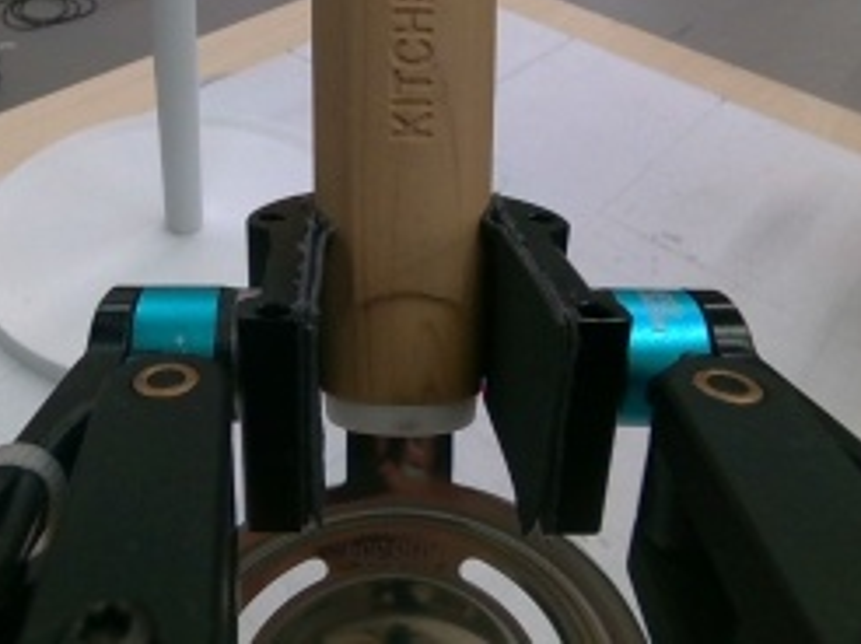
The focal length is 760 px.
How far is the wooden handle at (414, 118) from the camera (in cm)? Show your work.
Real size: about 2.2 cm
Opposite edges: (317, 116), (492, 120)
Size in the image = sqrt((492 - 317)^2 + (120 - 116)^2) = 175 px
Depth = focal length * real size / size in the image = 760 * 2.2 / 175 = 9.6 cm
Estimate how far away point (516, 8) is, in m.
0.689
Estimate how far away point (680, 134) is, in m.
0.512
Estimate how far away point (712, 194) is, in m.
0.462
